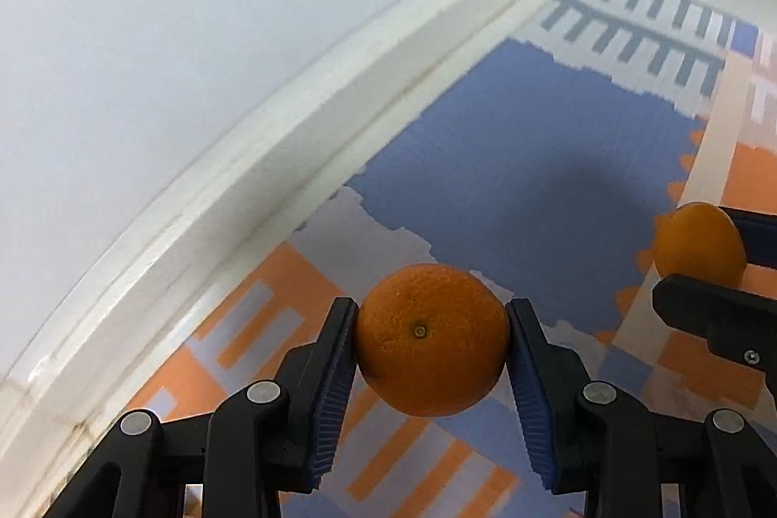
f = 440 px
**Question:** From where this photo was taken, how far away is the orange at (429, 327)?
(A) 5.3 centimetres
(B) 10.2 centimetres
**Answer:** B

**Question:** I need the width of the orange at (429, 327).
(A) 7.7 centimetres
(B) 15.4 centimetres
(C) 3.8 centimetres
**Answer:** C

